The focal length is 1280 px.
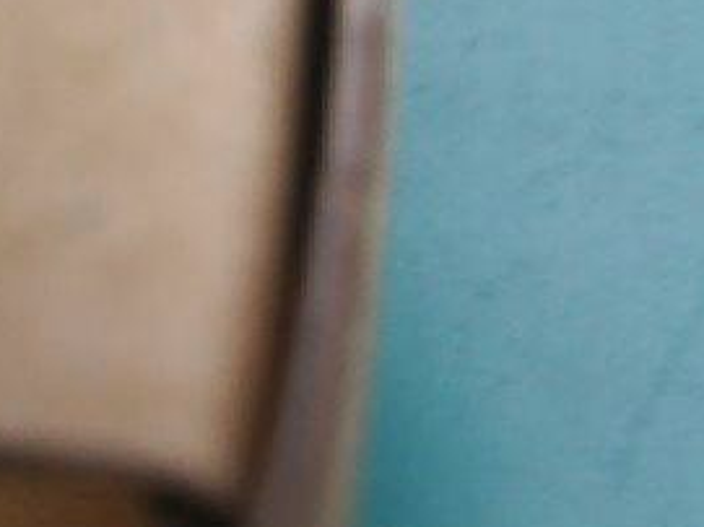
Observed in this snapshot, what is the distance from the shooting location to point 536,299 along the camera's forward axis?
0.27 meters

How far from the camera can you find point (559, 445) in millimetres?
270

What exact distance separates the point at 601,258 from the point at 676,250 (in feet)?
0.05

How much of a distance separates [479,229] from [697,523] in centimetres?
7.5

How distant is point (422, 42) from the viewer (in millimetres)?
274

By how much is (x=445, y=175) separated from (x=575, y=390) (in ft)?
0.17

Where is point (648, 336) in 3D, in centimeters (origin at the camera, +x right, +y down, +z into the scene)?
(6.0, 1.5, 27.1)

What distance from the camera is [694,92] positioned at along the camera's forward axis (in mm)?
274

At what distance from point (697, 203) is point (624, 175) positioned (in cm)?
1.6

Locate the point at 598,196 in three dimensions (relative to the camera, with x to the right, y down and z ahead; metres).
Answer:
(0.050, -0.014, 0.273)

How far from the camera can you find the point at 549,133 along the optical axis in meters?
0.27

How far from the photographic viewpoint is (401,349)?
0.889ft

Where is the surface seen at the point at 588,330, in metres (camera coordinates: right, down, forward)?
(0.049, 0.014, 0.271)

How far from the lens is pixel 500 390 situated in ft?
0.89

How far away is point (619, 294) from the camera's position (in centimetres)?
27.2

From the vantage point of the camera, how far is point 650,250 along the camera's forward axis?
27.2 cm
